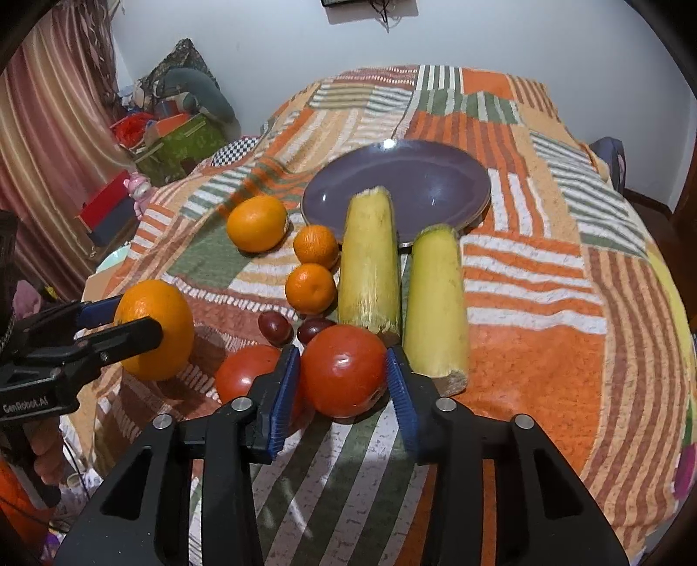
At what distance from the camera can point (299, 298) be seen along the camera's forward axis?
6.81 inches

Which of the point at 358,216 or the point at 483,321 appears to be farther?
the point at 358,216

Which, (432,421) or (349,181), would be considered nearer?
(432,421)

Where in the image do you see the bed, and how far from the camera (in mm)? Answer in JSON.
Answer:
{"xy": [545, 283], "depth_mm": 155}

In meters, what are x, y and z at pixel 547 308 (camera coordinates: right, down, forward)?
(0.136, 0.013, 0.139)

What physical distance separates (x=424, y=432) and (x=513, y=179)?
0.286 m

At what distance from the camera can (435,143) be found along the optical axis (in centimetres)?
27.7

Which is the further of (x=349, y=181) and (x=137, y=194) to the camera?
(x=137, y=194)

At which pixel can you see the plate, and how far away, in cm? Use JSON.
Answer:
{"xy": [436, 174], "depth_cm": 25.4}

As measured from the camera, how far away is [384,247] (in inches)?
6.42

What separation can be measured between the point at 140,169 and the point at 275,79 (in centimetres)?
95.9

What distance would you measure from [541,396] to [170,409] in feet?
0.760

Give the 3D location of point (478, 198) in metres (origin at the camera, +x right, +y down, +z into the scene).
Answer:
(0.120, -0.080, 0.205)

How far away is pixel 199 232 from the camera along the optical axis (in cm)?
29.3

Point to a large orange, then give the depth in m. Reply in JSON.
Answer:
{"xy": [168, 329], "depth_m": 0.132}

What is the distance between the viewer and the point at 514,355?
0.125 metres

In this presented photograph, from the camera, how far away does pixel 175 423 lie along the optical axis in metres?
0.062

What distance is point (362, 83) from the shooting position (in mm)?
439

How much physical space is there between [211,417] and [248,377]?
0.052 meters

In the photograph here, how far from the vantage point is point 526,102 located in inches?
13.80
